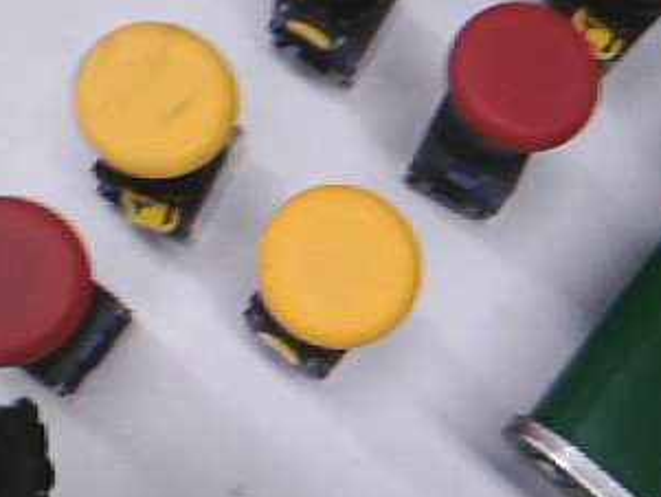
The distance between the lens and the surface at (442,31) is 340 millimeters.
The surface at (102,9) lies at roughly 332 millimeters from the camera.
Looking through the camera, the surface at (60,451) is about 305 millimeters away.
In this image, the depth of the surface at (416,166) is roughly 310 millimeters.
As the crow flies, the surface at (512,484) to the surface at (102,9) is 188 millimeters.
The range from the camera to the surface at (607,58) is 307 millimeters.
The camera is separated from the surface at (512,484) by 312 millimeters.
